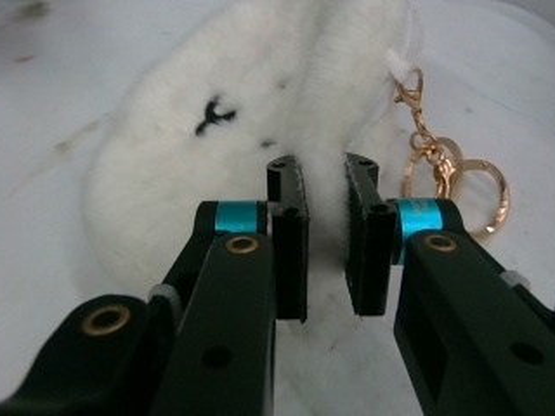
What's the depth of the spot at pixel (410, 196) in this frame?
Approximately 140 millimeters.
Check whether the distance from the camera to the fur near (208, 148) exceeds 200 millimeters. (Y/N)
N.
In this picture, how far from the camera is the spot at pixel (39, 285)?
Approximately 152 millimeters.
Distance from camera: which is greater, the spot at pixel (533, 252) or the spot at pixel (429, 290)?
The spot at pixel (533, 252).
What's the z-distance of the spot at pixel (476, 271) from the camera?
Approximately 66 millimeters.
